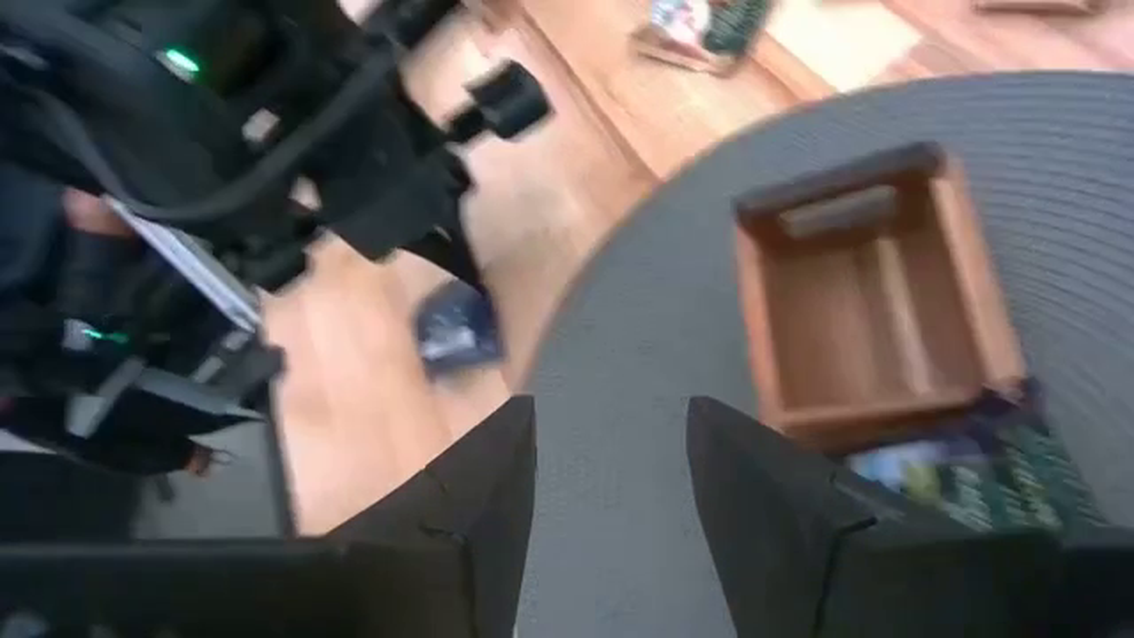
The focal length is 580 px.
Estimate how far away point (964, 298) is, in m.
0.185
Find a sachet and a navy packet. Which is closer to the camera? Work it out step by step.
Sachet: pixel (975, 465), depth: about 16.7 cm
Navy packet: pixel (454, 332), depth: about 35.1 cm
Compare the depths: 16.7 < 35.1
Closer to the camera: sachet
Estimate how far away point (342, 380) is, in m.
0.417
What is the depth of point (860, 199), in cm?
21.5
